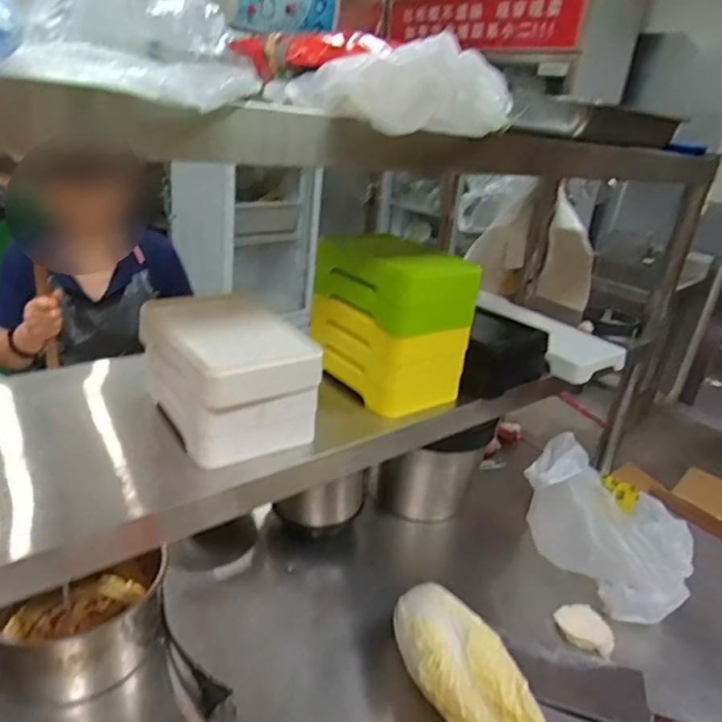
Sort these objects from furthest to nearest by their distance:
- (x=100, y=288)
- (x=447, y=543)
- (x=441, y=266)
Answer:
(x=100, y=288) > (x=447, y=543) > (x=441, y=266)

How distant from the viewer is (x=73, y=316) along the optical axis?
128.5 centimetres

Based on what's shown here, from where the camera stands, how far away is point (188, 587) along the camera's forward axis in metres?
0.734

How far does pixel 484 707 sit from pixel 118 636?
391mm

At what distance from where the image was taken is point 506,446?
116.9 centimetres

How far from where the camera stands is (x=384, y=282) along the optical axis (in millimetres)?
575

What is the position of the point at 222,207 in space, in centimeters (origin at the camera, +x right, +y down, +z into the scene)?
(-66.3, -73.6, 268.9)

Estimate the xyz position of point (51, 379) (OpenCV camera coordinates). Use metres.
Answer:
(-0.373, 0.022, 0.674)

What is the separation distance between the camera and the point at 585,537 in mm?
788

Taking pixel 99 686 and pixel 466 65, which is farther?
pixel 99 686

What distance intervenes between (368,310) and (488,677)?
0.402 meters

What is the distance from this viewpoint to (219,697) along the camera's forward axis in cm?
59.4

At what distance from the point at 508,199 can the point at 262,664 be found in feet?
2.955

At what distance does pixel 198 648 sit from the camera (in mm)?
630

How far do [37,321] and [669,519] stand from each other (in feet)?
3.854

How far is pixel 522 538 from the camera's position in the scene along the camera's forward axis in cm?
100.9

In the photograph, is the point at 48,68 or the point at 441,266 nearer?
the point at 48,68

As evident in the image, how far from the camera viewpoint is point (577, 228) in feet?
3.532

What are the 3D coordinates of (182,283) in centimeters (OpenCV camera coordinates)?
(-46.7, -20.2, 146.6)

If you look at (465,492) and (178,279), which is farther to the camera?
(178,279)

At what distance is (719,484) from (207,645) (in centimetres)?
201.0

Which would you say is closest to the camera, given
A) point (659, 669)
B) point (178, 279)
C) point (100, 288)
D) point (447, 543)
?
point (659, 669)

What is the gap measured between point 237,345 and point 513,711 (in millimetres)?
450
